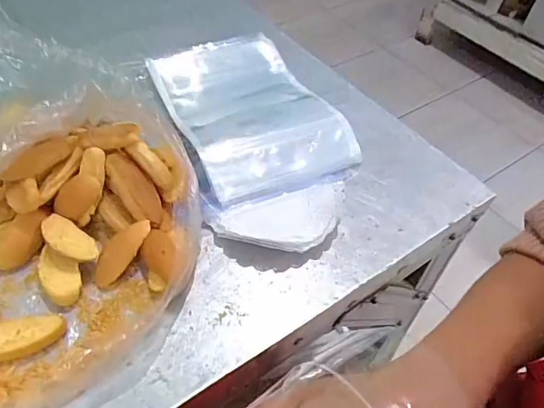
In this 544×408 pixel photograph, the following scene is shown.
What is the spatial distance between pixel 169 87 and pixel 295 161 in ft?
0.78

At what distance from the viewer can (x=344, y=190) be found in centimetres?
57.6

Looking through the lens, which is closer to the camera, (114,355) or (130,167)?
(114,355)

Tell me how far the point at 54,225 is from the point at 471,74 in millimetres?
1907

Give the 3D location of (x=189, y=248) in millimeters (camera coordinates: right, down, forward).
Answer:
(-84, 46, 474)

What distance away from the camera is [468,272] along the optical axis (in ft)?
4.41

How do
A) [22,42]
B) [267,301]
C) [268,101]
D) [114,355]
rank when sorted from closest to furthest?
[114,355], [267,301], [22,42], [268,101]

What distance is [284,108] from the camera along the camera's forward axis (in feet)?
2.06

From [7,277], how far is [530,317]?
479 millimetres

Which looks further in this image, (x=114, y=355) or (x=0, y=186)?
(x=0, y=186)

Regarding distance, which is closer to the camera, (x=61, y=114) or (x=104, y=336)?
(x=104, y=336)

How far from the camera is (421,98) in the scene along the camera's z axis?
6.403 feet

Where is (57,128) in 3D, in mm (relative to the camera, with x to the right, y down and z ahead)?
(-234, -82, 504)

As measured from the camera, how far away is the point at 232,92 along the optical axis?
653 millimetres

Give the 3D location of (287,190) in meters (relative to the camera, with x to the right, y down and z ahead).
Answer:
(0.019, -0.016, 0.560)

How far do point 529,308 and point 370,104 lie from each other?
0.43 meters

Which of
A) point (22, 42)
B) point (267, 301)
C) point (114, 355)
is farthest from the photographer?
point (22, 42)

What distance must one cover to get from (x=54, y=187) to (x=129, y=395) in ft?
0.76

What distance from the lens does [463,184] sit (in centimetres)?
59.3

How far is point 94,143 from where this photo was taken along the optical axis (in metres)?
0.53

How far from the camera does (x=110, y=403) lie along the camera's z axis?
40.2 centimetres

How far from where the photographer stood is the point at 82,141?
0.53 meters

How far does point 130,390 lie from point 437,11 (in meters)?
1.91
